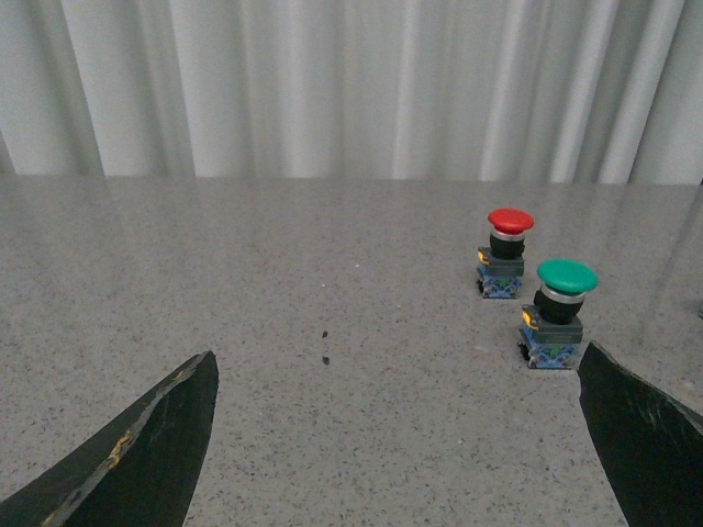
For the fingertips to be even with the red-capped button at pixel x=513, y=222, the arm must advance 26 cm.
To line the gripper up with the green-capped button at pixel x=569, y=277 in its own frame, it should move 14 cm to the right and 8 cm down.
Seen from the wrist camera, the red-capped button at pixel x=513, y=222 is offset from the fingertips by 13 cm to the right.
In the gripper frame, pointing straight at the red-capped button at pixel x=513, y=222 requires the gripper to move down.
